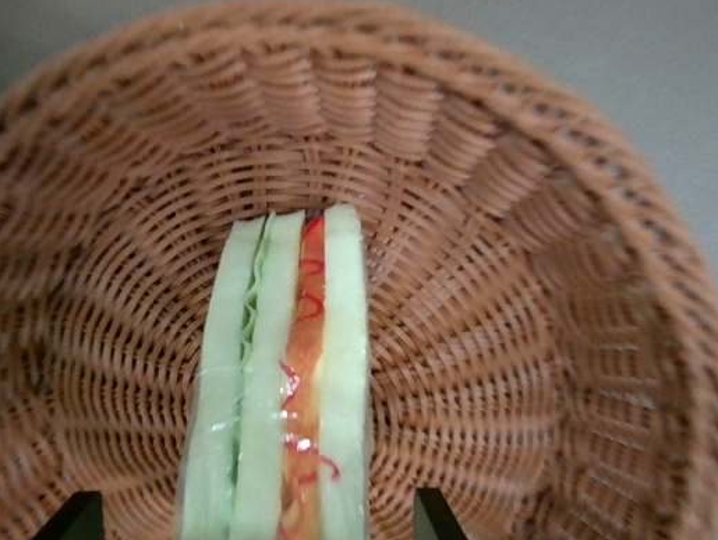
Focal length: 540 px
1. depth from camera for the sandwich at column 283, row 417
14.4 cm
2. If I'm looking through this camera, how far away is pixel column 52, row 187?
18.3 cm
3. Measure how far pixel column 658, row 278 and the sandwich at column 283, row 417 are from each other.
11.9 cm
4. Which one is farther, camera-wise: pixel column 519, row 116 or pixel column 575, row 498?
Pixel column 575, row 498
